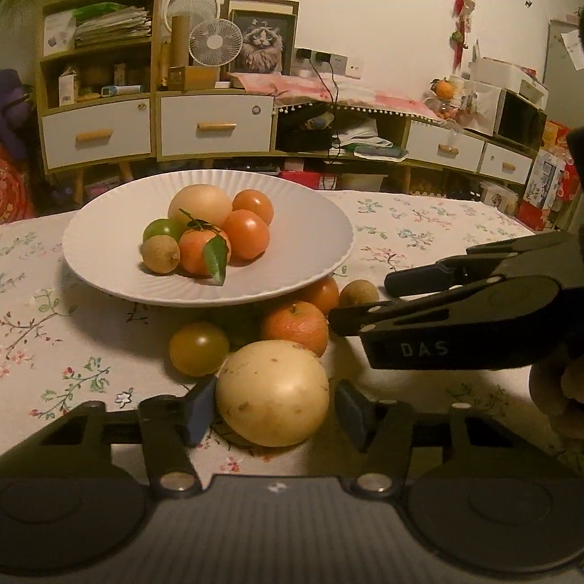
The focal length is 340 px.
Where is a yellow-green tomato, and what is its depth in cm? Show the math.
Position in the image: (198, 347)
Opposite edges: (177, 370), (219, 328)
Apparent size = √((219 − 177)² + (370 − 328)²) = 59 px
Actual size ≈ 3.0 cm
Depth = focal length × actual size ÷ apparent size = 340 × 3.0 ÷ 59 = 17.3 cm
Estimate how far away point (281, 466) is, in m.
0.137
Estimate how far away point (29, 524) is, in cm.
3.8
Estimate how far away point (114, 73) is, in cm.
83.2
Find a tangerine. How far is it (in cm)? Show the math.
Position in the image: (298, 321)
Opposite edges: (266, 315), (328, 334)
Apparent size = √((328 − 266)² + (334 − 315)²) = 65 px
Actual size ≈ 3.5 cm
Depth = focal length × actual size ÷ apparent size = 340 × 3.5 ÷ 65 = 18.3 cm
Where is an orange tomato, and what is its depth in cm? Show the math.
Position in the image: (248, 234)
Opposite edges: (238, 209), (257, 256)
Apparent size = √((257 − 238)² + (256 − 209)²) = 51 px
Actual size ≈ 3.9 cm
Depth = focal length × actual size ÷ apparent size = 340 × 3.9 ÷ 51 = 26.0 cm
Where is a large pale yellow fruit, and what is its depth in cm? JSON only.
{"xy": [273, 388], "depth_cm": 13.1}
